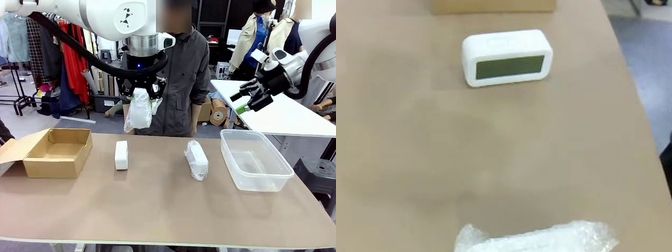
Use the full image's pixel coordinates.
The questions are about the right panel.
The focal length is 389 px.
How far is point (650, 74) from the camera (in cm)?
190.2
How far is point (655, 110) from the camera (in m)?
1.785
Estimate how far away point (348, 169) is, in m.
0.530
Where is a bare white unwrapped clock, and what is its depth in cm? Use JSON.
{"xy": [507, 59], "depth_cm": 57.1}
